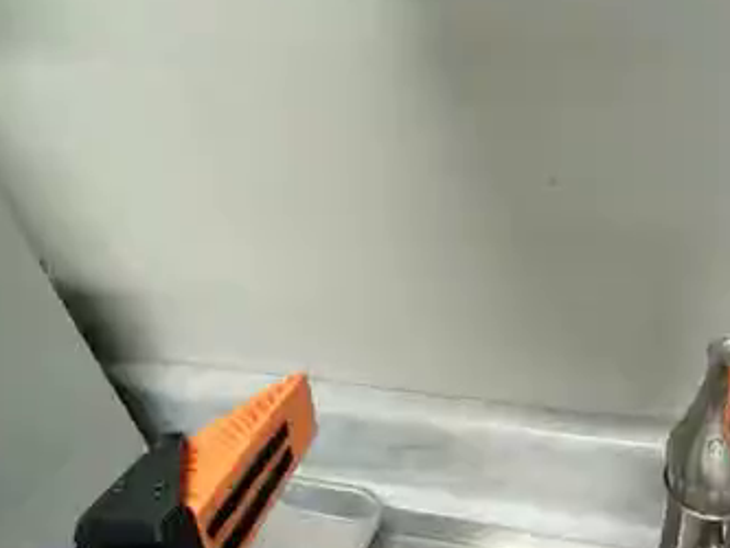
Operator: Range to the spot at pixel <557, 470>?
Robot: 418 millimeters.
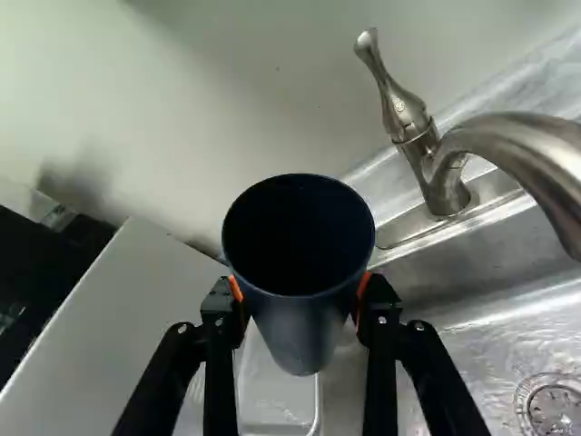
Operator: Range to the spot at pixel <218, 44>?
Robot: 293 millimeters.
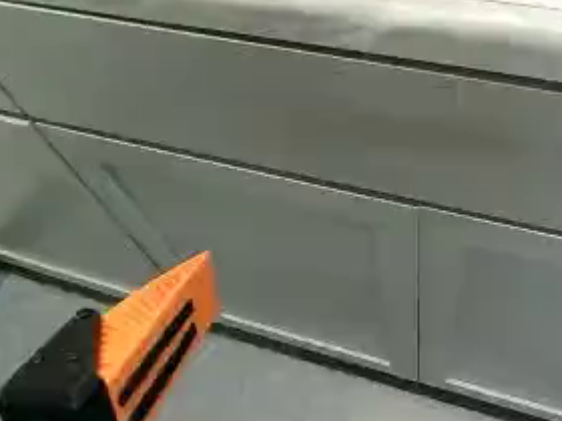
Operator: Range to the spot at pixel <89, 301>?
Robot: 1277 millimeters.
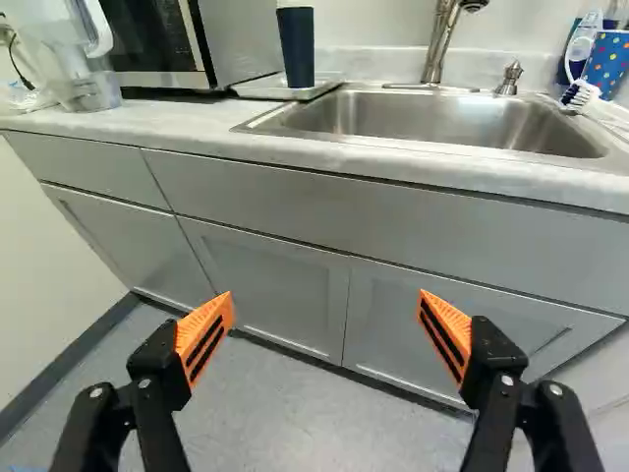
Operator: Range to the spot at pixel <546, 29>?
Robot: 587 millimeters.
